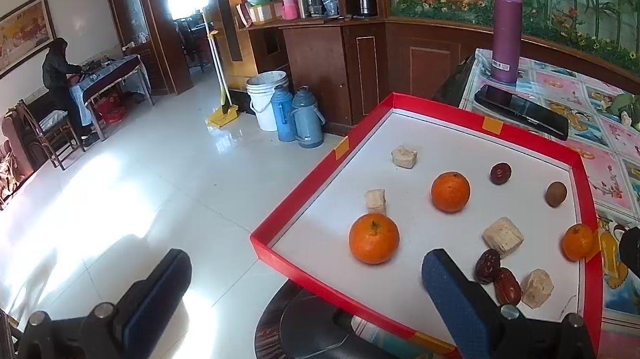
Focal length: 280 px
Is it untrue that the small orange at (373, 239) is not left of the black phone at (512, 106)?
=> yes
If someone looked at this image through the back of the sheet, on which side of the small orange at (373, 239) would they see the black phone at (512, 106), right or left?
=> left
Relative to the black phone at (512, 106), does the small orange at (373, 239) belong to the background or the foreground of the shot?
=> the foreground
In a re-render with exponential distance fog, which would show weaker contrast, the black phone at (512, 106) or the small orange at (373, 239)?
=> the black phone
